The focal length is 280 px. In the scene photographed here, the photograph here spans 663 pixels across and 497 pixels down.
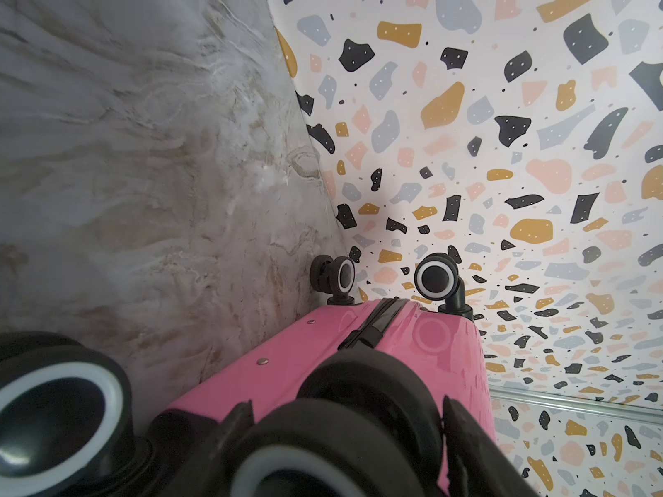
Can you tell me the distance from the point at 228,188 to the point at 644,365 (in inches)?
35.01

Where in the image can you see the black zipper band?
(380, 319)

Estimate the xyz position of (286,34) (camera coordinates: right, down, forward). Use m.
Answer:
(-0.052, -0.239, 0.344)

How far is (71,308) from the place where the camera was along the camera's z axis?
0.16m

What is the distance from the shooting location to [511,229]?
444mm

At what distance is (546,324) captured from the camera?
1.872 feet

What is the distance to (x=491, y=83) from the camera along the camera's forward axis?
0.32 m

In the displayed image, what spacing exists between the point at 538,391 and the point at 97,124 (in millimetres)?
1044

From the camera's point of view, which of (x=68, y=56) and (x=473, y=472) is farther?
(x=68, y=56)

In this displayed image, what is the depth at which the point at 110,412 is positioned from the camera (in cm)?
12.1

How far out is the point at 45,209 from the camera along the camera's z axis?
0.15m

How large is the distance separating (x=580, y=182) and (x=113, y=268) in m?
0.52

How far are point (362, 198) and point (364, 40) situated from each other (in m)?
0.22

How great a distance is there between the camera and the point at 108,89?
17.7 centimetres

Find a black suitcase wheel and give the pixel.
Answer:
[360, 378]

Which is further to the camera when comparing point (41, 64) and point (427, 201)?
point (427, 201)

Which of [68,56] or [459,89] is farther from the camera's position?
[459,89]

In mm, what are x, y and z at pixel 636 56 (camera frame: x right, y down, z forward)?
(306, -181, 265)

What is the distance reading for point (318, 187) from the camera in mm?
433
